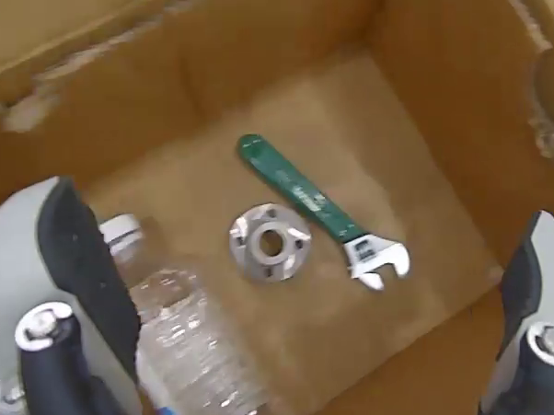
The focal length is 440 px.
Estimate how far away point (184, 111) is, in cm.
27.1
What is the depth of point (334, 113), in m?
0.344
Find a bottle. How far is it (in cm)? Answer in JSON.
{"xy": [196, 347], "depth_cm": 30.5}
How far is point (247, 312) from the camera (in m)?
0.317
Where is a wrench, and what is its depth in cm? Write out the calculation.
Location: (312, 211)
Endpoints: (238, 155), (400, 278)
Span in pixels = √((400 - 238)² + (278 - 155)²) = 203 px
True span ≈ 15.3 cm
Distance = focal length × true span / span in pixels = 440 × 15.3 / 203 = 33.2 cm
